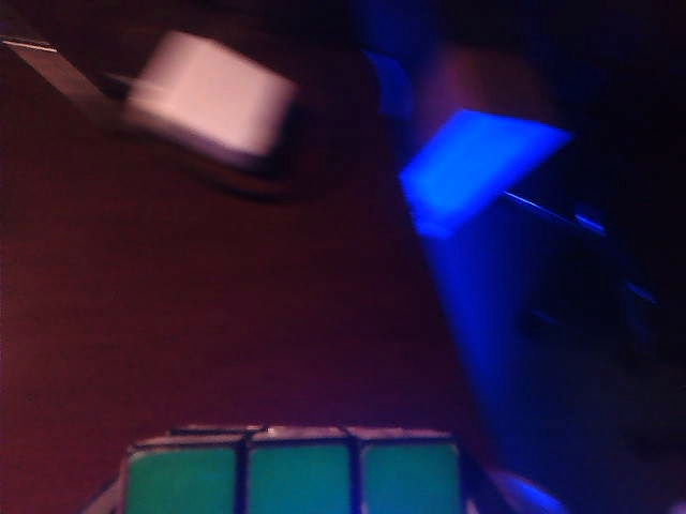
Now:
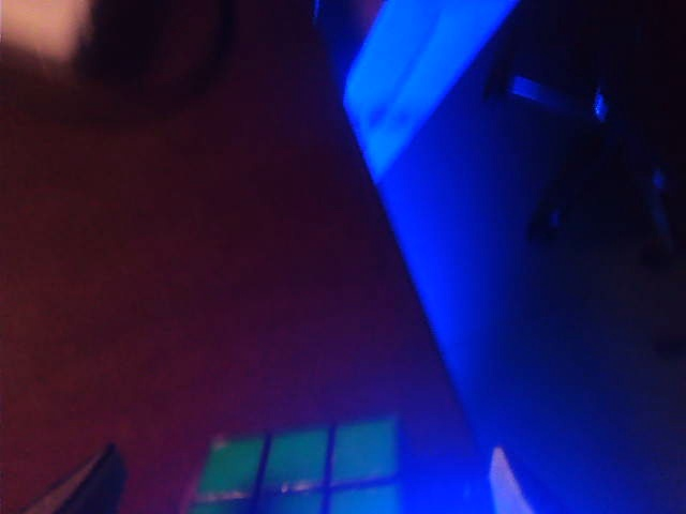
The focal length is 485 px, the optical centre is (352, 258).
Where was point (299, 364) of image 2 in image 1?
[369, 395]
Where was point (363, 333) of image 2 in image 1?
[416, 377]
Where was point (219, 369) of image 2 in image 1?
[313, 391]
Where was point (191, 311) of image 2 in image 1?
[296, 344]
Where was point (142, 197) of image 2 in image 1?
[266, 256]
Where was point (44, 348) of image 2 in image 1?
[195, 359]
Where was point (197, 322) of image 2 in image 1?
[300, 353]
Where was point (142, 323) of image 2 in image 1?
[262, 349]
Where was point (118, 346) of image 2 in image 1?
[245, 364]
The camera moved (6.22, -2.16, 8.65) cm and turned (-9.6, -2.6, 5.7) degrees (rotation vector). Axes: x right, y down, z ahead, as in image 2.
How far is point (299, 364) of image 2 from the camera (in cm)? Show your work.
Same point in image 1: (369, 395)
Lens distortion: small
With the camera's turn undone = (369, 395) rotated by (9.6, 2.6, -5.7) degrees = (399, 308)
Disparity in x = 399 - 299 = 100 px
Pixels from centre = 399 - 352 = 47 px
Depth = (focal length · move right - pixels from centre · move ahead) / disparity = (485 · 6.22 - 47 · 8.65) / 100 = (3016.7 - 406.55) / 100 = 2610.15 / 100 = 26.1 cm
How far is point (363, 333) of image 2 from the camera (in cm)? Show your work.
Same point in image 1: (416, 377)
Lens distortion: small
With the camera's turn undone = (416, 377) rotated by (9.6, 2.6, -5.7) degrees = (444, 286)
Disparity in x = 444 - 363 = 81 px
Pixels from centre = 444 - 352 = 92 px
Depth = (focal length · move right - pixels from centre · move ahead) / disparity = (485 · 6.22 - 92 · 8.65) / 81 = (3016.7 - 795.8) / 81 = 2220.9 / 81 = 27.4 cm
